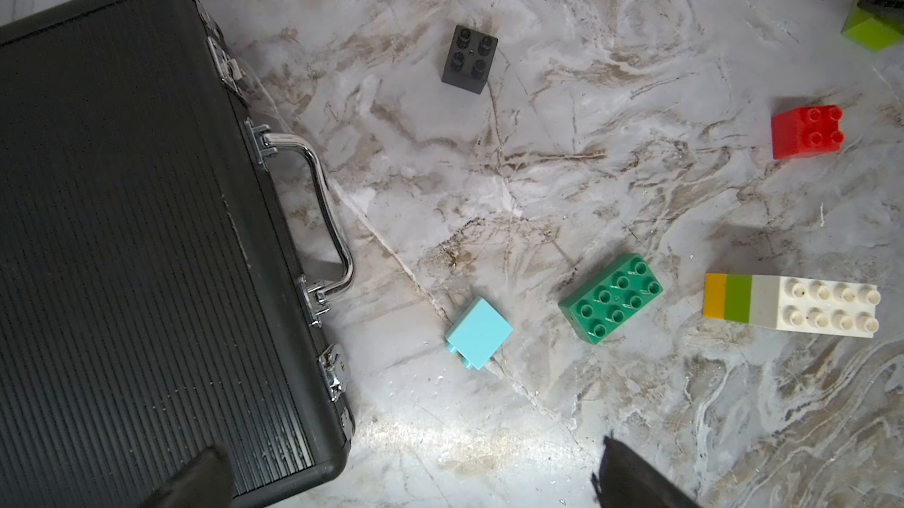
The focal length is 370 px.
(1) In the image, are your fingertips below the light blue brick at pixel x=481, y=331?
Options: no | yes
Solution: yes
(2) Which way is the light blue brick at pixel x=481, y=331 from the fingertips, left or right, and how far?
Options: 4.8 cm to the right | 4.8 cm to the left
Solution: 4.8 cm to the right
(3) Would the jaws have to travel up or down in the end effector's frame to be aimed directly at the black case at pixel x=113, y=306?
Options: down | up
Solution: down
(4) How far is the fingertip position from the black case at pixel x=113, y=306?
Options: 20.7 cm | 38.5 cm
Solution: 20.7 cm
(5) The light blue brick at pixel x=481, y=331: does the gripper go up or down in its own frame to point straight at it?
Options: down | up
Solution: down
